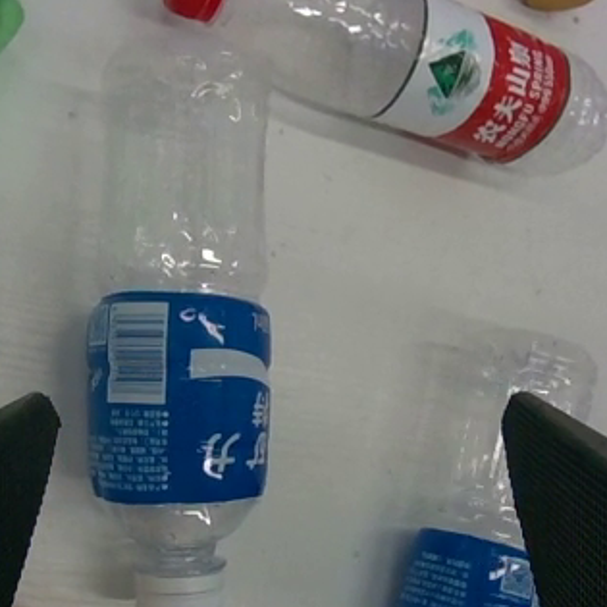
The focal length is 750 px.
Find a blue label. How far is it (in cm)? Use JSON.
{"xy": [176, 359], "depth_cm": 24.3}
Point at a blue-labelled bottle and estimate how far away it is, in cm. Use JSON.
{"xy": [180, 320], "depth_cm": 24.5}
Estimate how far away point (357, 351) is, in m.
0.349
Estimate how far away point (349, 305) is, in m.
0.350
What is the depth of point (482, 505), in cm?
36.8
